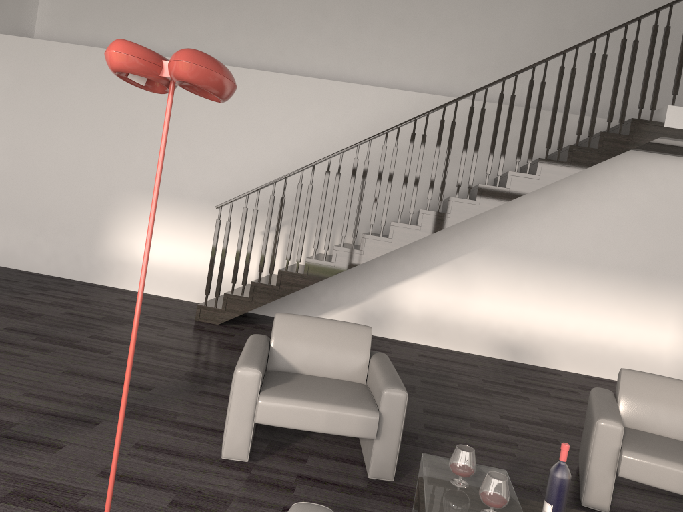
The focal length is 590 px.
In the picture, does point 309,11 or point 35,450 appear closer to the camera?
point 35,450

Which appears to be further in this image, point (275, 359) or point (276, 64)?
point (276, 64)

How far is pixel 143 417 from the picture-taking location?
141 inches

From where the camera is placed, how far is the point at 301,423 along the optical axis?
3073mm

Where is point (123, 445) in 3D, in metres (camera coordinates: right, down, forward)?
(-1.17, 1.14, 3.17)

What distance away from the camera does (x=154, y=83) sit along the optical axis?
1848mm

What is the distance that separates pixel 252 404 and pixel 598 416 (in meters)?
1.93

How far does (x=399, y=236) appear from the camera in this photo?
6.20 m

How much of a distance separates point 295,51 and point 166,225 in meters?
3.02

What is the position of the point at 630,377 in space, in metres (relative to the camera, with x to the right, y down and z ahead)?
(1.87, 0.93, 3.83)

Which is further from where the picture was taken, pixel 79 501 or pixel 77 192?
pixel 77 192

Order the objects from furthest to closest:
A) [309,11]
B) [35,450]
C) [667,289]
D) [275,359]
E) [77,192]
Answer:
[309,11]
[77,192]
[667,289]
[275,359]
[35,450]

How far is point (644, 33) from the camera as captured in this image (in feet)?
25.5

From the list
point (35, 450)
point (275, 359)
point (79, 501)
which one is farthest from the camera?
point (275, 359)

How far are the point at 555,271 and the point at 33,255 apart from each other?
659 cm

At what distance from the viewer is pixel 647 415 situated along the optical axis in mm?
3698

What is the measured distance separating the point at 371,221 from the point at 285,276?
43.1 inches

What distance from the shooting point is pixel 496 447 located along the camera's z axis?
13.3ft

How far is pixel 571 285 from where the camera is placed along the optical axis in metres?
6.96

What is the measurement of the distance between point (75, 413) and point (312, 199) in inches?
167

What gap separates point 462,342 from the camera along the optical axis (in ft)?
23.4

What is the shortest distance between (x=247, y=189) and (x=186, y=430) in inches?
167

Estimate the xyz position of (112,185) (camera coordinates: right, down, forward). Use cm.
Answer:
(-294, -62, 758)
